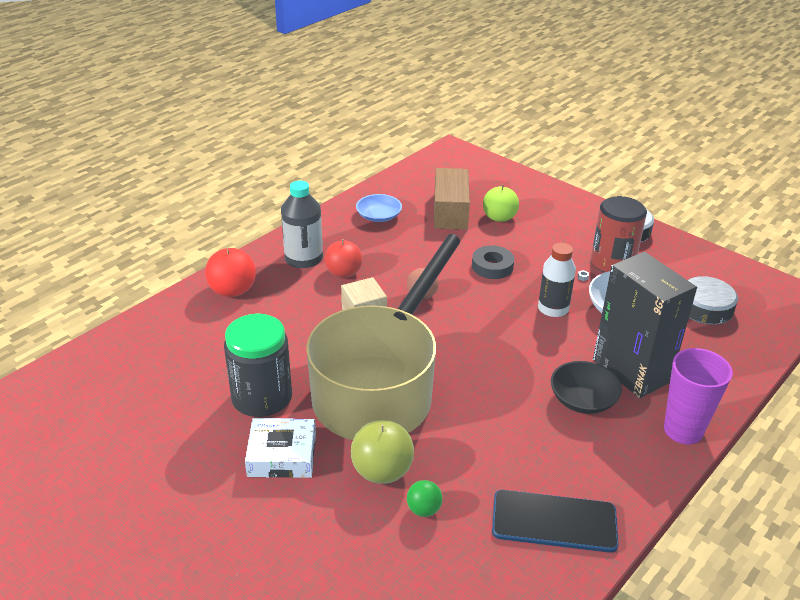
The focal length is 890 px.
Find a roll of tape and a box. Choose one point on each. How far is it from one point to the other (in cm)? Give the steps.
Roll of tape: at (492, 268), depth ≈ 143.3 cm
Box: at (643, 322), depth ≈ 116.9 cm
Difference across the image ≈ 18.9 cm
Depth difference = 143.3 − 116.9 = 26.4 cm
Total distance = √(difference across the image² + depth difference²) = √(18.9² + 26.4²) = 32.5 cm
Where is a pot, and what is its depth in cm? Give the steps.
Position in the image: (376, 360)
Edge pixels: (320, 322), (434, 342)
Span in the image = √((434 − 320)² + (342 − 322)²) = 116 px
Actual span ≈ 15.7 cm
Distance from the camera = focal length × actual span ÷ span in the image = 890 × 15.7 ÷ 116 = 120.5 cm
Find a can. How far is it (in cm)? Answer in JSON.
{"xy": [712, 301], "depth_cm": 134.7}
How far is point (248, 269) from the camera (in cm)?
136.4
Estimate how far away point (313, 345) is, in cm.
119.2
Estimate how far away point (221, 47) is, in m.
3.725
